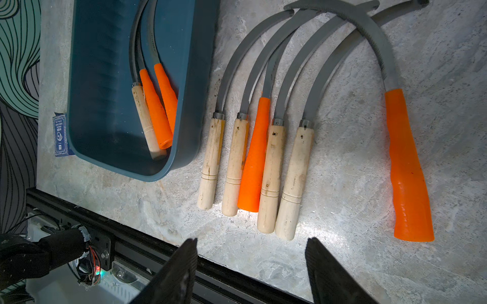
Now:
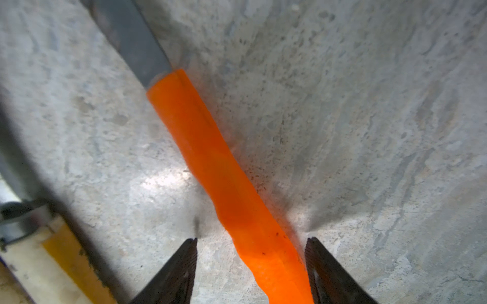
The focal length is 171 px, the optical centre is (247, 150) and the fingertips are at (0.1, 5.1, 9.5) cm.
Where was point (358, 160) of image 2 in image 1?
[478, 150]
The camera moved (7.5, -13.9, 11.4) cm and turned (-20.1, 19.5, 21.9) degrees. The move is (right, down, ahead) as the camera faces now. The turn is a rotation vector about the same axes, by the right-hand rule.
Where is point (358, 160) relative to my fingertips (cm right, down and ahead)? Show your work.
Match in image 1: (478, 150)
Lens distortion: small
Without the rotation = (478, 150) rotated by (20.1, -19.5, -21.9) degrees = (358, 35)
Shift in y = 35 - 160 = -125 px
Pixels from centre = 35 - 150 = -115 px
Depth = (focal length · move down - pixels from centre · move ahead) / shift = (171 · (-13.9) - (-115) · 11.4) / (-125) = (-2376.9 - (-1311)) / (-125) = -1065.9 / (-125) = 8.5 cm
Right of the camera = (x - centre x) · depth / focal length = (358 - 247) · 8.5 / 171 = 5.5 cm
Down from the camera = (y - centre y) · depth / focal length = (160 - 150) · 8.5 / 171 = 0.5 cm
Offset = (right, down, depth) - fingertips = (5.5, 0.5, 8.5) - (0.1, 5.1, 9.5) = (5.4, -4.6, -1.0) cm
If I closed now, would that point be between the fingertips? no
